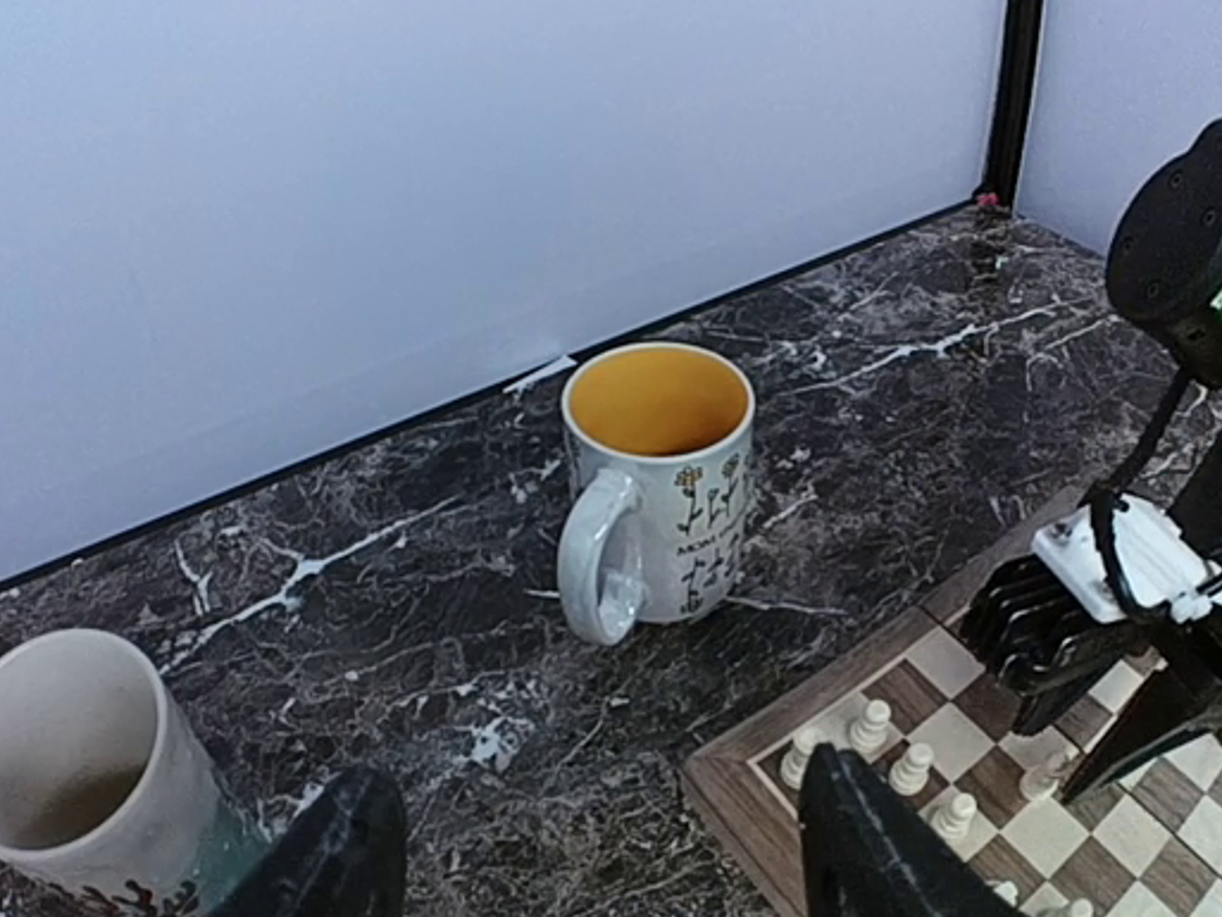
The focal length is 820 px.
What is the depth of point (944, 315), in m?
0.623
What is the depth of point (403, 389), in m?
0.570
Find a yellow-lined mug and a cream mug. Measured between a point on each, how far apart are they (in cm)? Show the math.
Yellow-lined mug: at (658, 482), depth ≈ 34.0 cm
Cream mug: at (60, 772), depth ≈ 24.4 cm
Difference in the image plane ≈ 25.7 cm
Depth difference = 34.0 - 24.4 = 9.6 cm
Distance = √(difference in the image plane² + depth difference²) = √(25.7² + 9.6²) = 27.4 cm
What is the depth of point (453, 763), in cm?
34.6
